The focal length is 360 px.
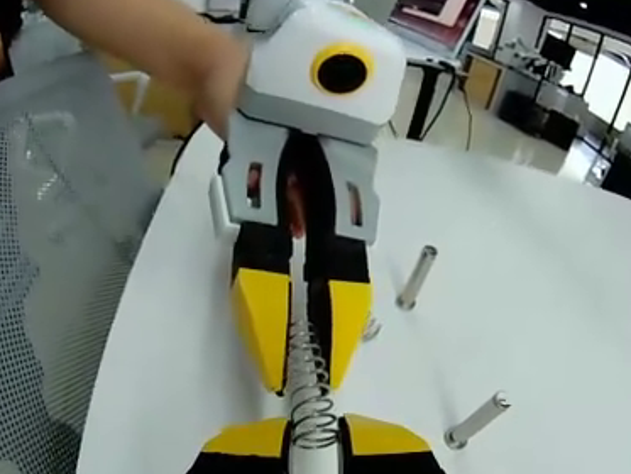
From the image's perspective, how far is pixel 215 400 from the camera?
192 millimetres

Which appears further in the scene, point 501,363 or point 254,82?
point 501,363

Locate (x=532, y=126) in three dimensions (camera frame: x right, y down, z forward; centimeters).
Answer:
(301.8, -159.9, 419.9)

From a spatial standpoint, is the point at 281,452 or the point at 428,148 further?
the point at 428,148

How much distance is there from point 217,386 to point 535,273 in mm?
350

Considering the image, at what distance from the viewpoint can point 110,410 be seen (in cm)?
17.0

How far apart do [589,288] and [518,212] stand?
0.16 meters

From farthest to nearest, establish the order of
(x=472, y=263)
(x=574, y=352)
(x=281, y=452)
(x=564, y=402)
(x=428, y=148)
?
(x=428, y=148)
(x=472, y=263)
(x=574, y=352)
(x=564, y=402)
(x=281, y=452)

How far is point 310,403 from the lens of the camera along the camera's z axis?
124 millimetres

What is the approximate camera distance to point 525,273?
13.72 inches

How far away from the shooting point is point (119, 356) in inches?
7.91

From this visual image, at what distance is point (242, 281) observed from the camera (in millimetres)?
136

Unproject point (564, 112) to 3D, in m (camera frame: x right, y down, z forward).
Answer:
(3.628, -1.890, 4.106)

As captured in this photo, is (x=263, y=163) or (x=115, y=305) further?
(x=115, y=305)

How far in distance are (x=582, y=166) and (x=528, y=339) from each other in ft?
16.89

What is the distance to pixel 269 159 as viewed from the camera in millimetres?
166

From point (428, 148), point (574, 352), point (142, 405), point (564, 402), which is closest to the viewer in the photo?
point (142, 405)

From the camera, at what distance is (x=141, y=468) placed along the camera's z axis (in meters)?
0.15

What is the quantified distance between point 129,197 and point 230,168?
0.21 meters

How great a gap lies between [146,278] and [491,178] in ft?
1.74

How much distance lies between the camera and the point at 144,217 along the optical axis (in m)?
0.33

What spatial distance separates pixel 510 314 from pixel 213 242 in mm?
277

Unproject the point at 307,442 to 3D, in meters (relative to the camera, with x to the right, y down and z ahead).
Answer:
(-0.003, 0.074, 0.114)
